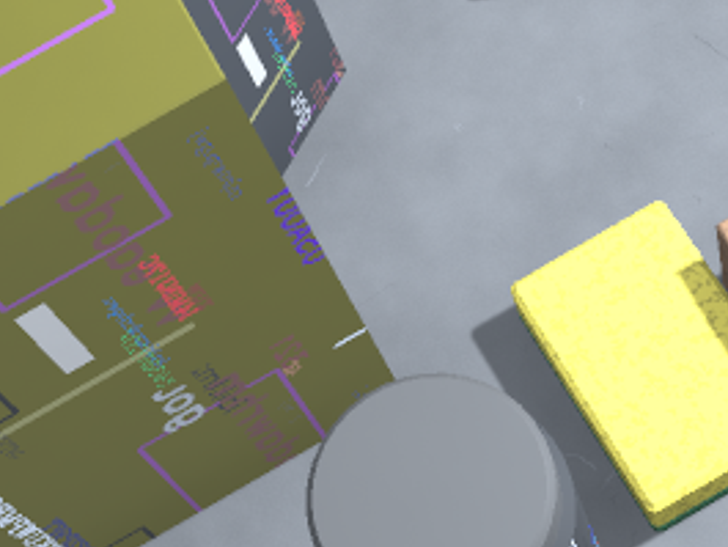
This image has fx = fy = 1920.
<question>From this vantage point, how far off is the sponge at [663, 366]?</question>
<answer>59.8 centimetres.</answer>
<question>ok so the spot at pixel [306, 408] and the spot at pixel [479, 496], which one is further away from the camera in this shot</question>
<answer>The spot at pixel [306, 408].</answer>
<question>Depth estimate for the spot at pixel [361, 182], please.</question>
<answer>67.6 centimetres.</answer>
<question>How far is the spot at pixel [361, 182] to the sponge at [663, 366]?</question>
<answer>13.6 centimetres.</answer>
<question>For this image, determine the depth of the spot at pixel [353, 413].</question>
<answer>48.9 centimetres.</answer>
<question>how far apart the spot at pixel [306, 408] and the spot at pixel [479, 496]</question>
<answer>14.8 centimetres.</answer>
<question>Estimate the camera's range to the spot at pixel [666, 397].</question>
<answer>59.4 centimetres.</answer>
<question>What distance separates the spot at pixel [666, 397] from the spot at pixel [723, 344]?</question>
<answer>2.5 centimetres.</answer>
